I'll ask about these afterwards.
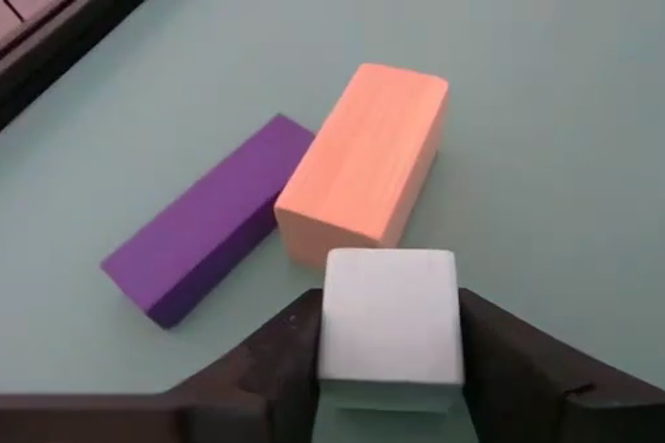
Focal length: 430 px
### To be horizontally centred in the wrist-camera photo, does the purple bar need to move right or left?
right

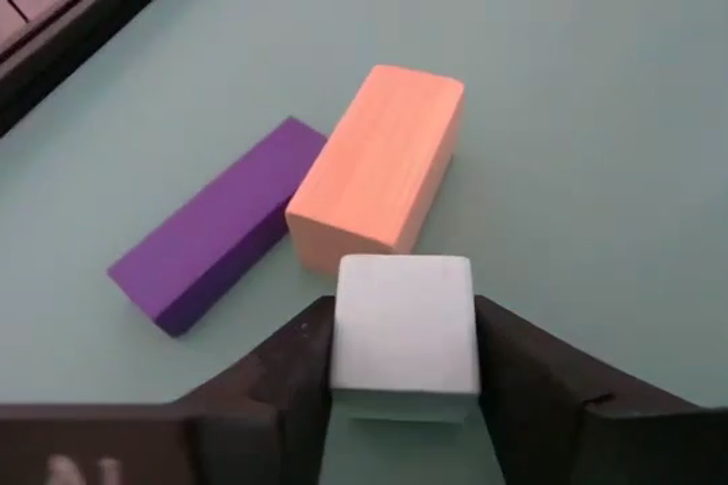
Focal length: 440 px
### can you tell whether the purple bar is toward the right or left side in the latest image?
left

